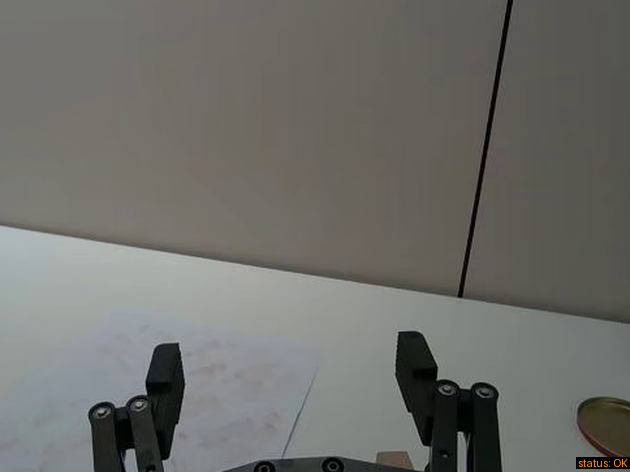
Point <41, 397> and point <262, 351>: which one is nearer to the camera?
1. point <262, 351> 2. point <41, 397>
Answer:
2.
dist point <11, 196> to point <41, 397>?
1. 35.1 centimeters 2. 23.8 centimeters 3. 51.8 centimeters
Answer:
1.
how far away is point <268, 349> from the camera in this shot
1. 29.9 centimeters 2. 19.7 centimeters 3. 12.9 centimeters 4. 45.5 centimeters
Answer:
4.
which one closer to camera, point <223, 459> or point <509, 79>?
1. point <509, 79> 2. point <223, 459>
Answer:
2.
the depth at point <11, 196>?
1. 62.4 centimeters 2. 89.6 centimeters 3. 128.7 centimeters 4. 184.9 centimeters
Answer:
1.
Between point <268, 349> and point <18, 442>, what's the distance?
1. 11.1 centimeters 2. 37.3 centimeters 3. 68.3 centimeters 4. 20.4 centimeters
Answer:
4.
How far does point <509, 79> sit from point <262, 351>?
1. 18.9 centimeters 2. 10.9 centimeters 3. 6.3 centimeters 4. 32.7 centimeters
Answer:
4.
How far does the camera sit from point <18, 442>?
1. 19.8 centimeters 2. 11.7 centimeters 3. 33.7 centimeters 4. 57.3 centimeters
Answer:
3.
